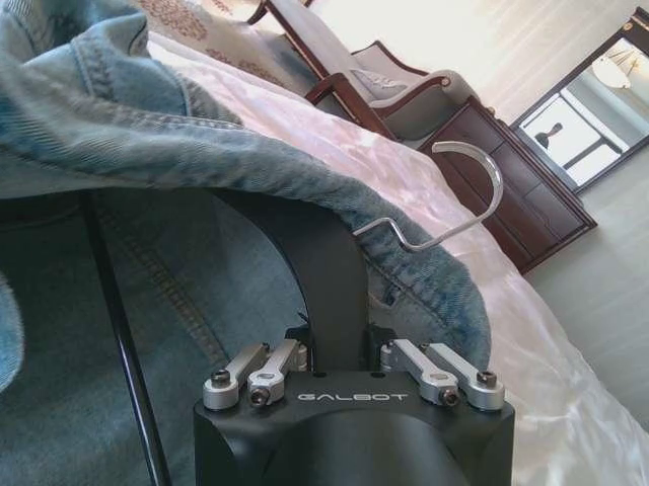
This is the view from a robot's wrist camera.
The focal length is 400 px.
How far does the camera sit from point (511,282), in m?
1.085 m

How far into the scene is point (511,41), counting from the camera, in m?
3.006 m

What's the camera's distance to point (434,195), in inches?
44.1 in

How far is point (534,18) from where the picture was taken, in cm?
291.0 cm

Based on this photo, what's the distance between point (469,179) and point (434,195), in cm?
180.9 cm

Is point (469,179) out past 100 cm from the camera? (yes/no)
yes

